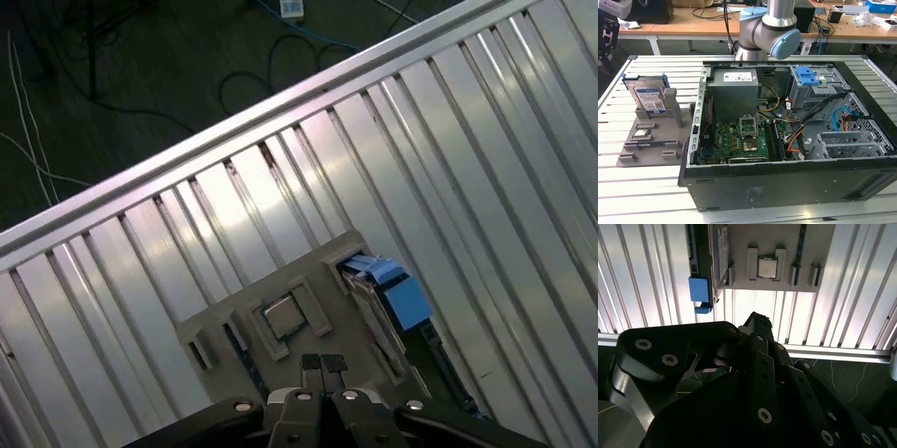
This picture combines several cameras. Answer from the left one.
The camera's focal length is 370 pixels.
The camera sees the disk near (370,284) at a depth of 23.0 cm.
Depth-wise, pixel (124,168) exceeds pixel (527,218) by 82.3 cm.
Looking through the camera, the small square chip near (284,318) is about 35.9 cm away.
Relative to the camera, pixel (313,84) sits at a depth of 38.5 cm.
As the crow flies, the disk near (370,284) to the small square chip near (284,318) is 15.1 cm.
